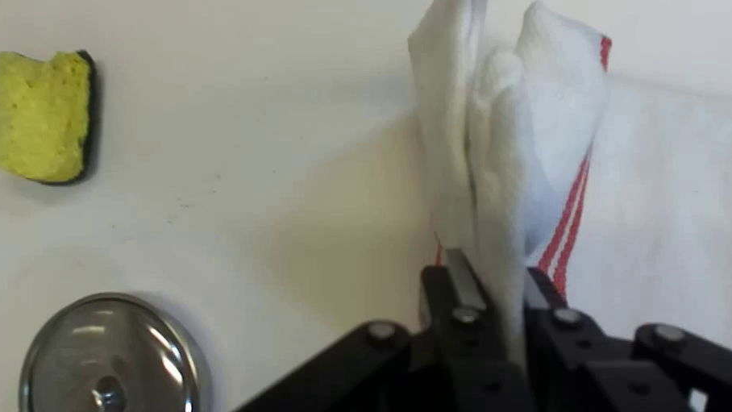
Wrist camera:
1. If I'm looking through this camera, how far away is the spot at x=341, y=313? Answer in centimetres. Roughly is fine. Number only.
28
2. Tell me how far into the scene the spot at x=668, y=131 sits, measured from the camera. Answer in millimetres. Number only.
250
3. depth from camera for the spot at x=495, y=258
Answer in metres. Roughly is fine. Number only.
0.14
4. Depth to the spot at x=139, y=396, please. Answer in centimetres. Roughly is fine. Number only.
27
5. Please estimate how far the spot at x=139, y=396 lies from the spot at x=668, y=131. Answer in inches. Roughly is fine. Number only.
10
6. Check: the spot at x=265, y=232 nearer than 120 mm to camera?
No
